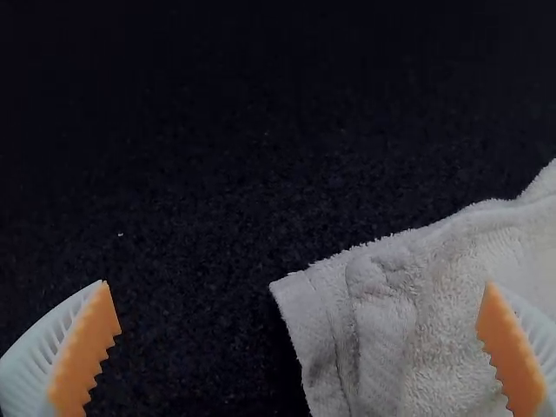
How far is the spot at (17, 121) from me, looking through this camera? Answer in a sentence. The camera is separated from the spot at (17, 121) by 228 mm.
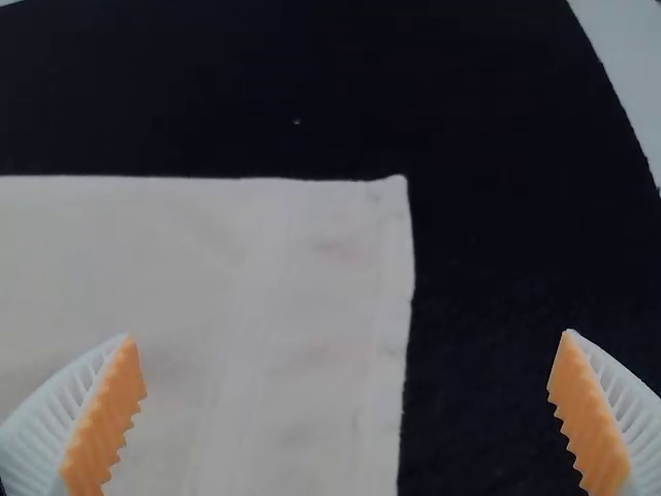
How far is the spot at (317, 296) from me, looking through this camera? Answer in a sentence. The camera is separated from the spot at (317, 296) by 285 mm.
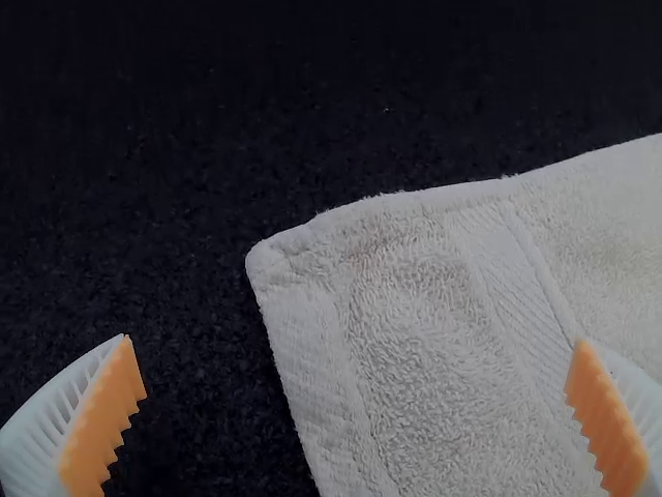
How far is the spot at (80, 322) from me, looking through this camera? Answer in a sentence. The camera is separated from the spot at (80, 322) by 136 mm.
